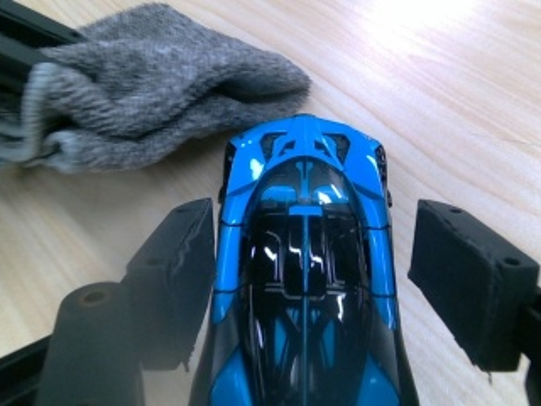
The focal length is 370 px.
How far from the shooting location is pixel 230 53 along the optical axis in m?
0.167

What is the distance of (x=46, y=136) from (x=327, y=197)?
107mm

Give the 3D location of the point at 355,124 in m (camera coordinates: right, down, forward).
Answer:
(0.044, -0.040, 0.187)

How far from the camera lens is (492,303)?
65 millimetres

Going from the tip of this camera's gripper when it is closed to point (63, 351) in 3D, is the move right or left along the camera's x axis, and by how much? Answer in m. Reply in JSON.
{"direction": "left", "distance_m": 0.042}

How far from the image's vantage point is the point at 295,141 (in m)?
0.154

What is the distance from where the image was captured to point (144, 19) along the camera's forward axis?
193 millimetres

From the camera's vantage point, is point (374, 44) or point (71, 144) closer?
point (71, 144)

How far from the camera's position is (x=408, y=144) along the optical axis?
0.179 meters

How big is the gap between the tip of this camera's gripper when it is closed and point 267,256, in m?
0.017

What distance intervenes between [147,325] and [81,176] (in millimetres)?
134

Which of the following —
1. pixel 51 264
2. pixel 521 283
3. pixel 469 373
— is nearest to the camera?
pixel 521 283

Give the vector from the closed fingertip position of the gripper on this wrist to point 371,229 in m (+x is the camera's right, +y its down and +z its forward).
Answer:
(0.023, 0.001, 0.017)

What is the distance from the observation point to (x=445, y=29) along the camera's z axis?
0.725 feet

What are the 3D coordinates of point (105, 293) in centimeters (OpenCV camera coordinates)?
(-2.9, 1.6, 6.5)

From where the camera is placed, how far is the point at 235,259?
0.126 m

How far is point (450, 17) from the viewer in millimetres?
227

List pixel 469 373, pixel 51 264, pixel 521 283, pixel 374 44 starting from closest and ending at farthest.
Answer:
1. pixel 521 283
2. pixel 469 373
3. pixel 51 264
4. pixel 374 44

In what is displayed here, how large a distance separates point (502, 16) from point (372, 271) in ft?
0.683

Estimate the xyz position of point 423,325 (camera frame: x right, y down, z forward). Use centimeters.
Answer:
(5.8, 4.6, 13.6)

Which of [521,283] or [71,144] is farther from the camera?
[71,144]

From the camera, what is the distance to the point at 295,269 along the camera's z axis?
0.370ft

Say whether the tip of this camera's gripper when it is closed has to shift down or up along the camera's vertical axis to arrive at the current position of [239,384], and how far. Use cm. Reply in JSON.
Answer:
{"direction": "down", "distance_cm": 4.3}

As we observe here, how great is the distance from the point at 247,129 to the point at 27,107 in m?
0.081

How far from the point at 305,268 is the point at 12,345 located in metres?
0.117

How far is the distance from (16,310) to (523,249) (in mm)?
207

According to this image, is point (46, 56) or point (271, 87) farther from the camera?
point (271, 87)
